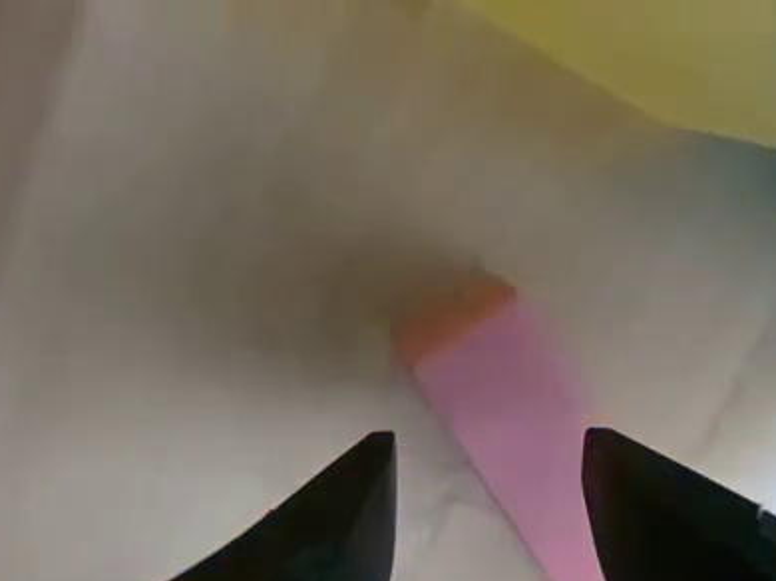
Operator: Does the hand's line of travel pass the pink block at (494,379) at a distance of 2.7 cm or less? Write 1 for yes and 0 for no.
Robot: 1
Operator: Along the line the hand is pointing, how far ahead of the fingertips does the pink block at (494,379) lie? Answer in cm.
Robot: About 1.2 cm.
